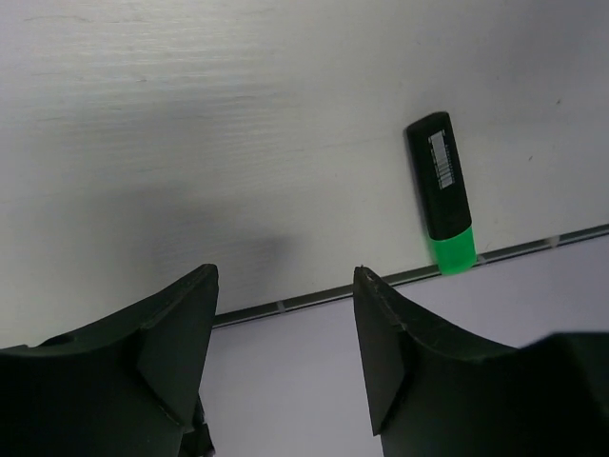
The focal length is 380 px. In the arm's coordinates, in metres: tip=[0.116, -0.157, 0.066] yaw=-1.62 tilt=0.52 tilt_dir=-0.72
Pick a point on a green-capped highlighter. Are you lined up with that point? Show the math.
Green-capped highlighter: at (430, 138)
Going straight down, the gripper lands at: (252, 215)
Offset right in the picture ≈ 0.093 m
Offset up in the picture ≈ 0.038 m
Picture right, in the arm's axes = (cos(yaw), sin(yaw)) = (cos(-1.62), sin(-1.62)) = (-0.049, -0.999)
Picture up, in the arm's axes = (-sin(yaw), cos(yaw)) = (0.999, -0.049)
Move = offset right × picture right + offset up × picture up = 0.093 × (-0.049, -0.999) + 0.038 × (0.999, -0.049) = (0.033, -0.095) m
Target = tip + move = (0.116, -0.157) + (0.033, -0.095) = (0.149, -0.252) m
Length of the move = √(0.033² + (-0.095)²) = 0.101 m
Lined up (within 0.02 m)? 0.101 ≥ 0.02, so no
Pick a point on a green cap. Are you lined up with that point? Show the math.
Green cap: at (453, 252)
Going straight down, the gripper lands at: (252, 215)
Offset right in the picture ≈ 0.122 m
Offset up in the picture ≈ -0.036 m
Picture right, in the arm's axes = (cos(yaw), sin(yaw)) = (cos(-1.62), sin(-1.62)) = (-0.049, -0.999)
Picture up, in the arm's axes = (-sin(yaw), cos(yaw)) = (0.999, -0.049)
Move = offset right × picture right + offset up × picture up = 0.122 × (-0.049, -0.999) + (-0.036) × (0.999, -0.049) = (-0.042, -0.120) m
Target = tip + move = (0.116, -0.157) + (-0.042, -0.120) = (0.074, -0.277) m
Length of the move = √((-0.042)² + (-0.120)²) = 0.127 m
Lined up (within 0.02 m)? 0.127 ≥ 0.02, so no
